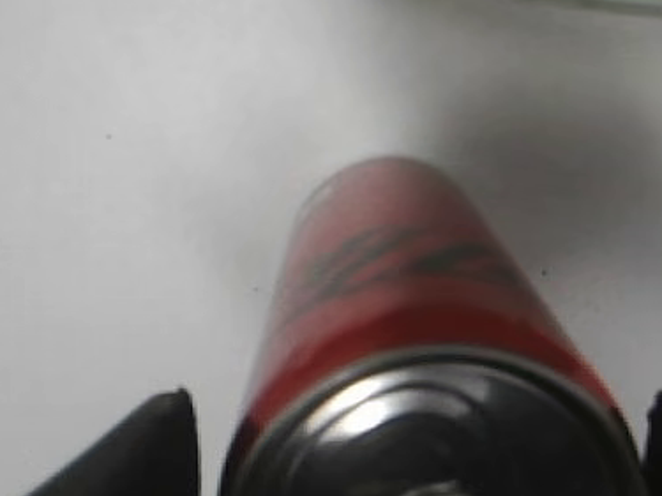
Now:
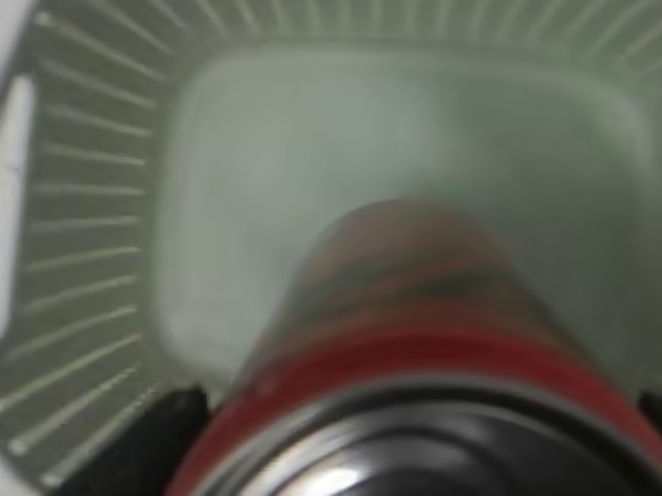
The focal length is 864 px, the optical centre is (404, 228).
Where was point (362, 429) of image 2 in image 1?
moved
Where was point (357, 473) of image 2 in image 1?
moved
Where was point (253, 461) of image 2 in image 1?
moved
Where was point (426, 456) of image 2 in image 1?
moved
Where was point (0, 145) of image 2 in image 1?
out of view
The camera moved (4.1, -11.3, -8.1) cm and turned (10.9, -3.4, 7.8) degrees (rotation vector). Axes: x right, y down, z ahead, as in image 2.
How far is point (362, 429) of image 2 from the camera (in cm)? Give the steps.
Same point in image 1: it moved, so can't triangulate
Estimated depth ~ 8.1 cm
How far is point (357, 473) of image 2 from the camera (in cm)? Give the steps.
Same point in image 1: it moved, so can't triangulate
Estimated depth ~ 8.2 cm
